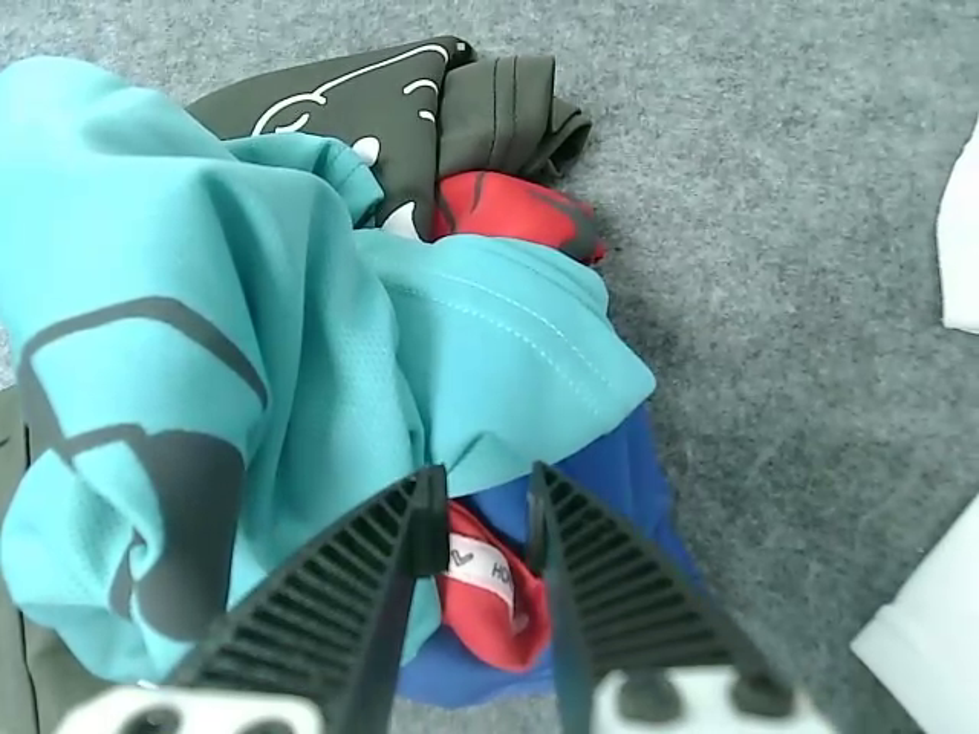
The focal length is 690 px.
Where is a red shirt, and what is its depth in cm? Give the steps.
Position in the image: (513, 214)
Edge pixels: (443, 201), (595, 226)
Apparent size = √((595 - 443)² + (226 - 201)²) = 154 px
Physical size ≈ 4.7 cm
Depth = focal length · physical size / apparent size = 690 · 4.7 / 154 = 21.1 cm
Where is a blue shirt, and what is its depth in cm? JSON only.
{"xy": [627, 465], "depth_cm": 18.1}
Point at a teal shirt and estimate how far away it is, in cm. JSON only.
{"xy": [230, 305], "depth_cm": 11.6}
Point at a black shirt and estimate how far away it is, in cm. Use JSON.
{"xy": [351, 90], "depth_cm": 22.4}
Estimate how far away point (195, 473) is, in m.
0.106
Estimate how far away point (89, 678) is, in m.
0.203
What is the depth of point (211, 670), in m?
0.082
